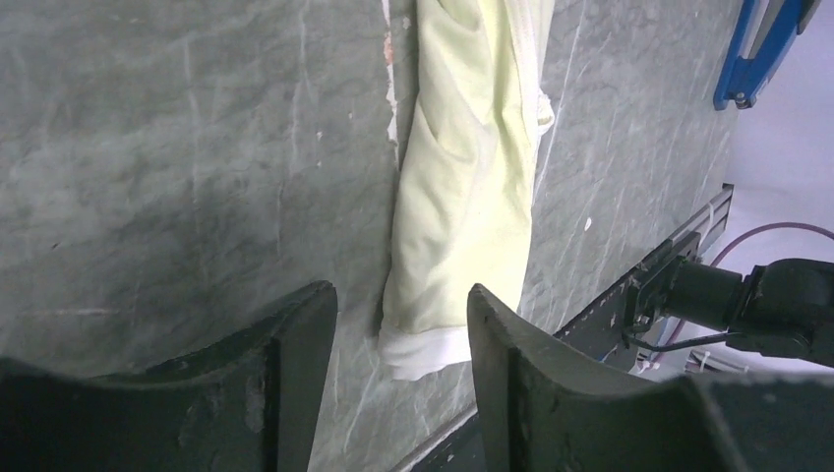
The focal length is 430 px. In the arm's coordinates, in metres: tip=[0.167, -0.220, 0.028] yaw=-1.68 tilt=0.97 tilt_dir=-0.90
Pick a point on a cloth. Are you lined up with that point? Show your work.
Cloth: pixel (482, 110)
Going straight down, the gripper lands at: (363, 274)
Offset right in the picture ≈ 0.043 m
Offset up in the picture ≈ 0.061 m
Picture right, in the arm's axes = (cos(yaw), sin(yaw)) = (cos(-1.68), sin(-1.68)) = (-0.109, -0.994)
Picture up, in the arm's axes = (-sin(yaw), cos(yaw)) = (0.994, -0.109)
Move = offset right × picture right + offset up × picture up = 0.043 × (-0.109, -0.994) + 0.061 × (0.994, -0.109) = (0.056, -0.049) m
Target = tip + move = (0.167, -0.220) + (0.056, -0.049) = (0.223, -0.269) m
Length of the move = √(0.056² + (-0.049)²) = 0.074 m
Lined up (within 0.02 m)? 0.074 ≥ 0.02, so no
